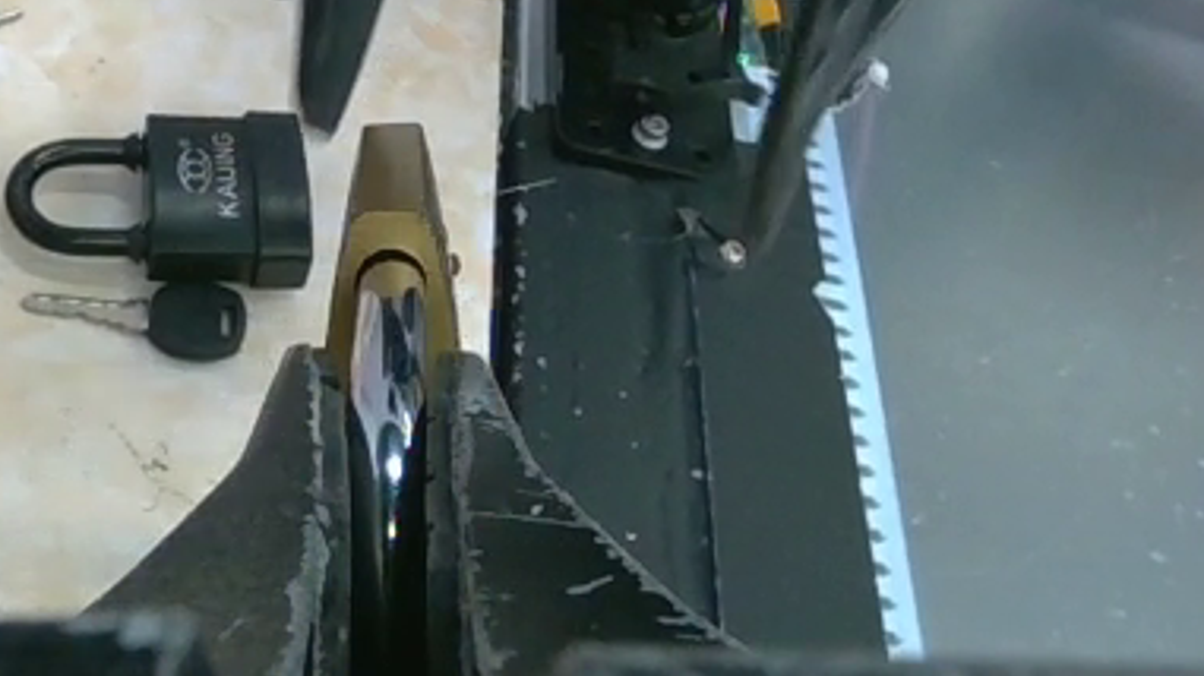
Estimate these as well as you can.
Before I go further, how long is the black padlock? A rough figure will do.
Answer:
3 inches
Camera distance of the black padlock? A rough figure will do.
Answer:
16 inches
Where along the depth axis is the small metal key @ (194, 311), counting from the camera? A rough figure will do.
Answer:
16 inches
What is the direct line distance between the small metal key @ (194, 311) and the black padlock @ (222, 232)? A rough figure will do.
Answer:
1 inch
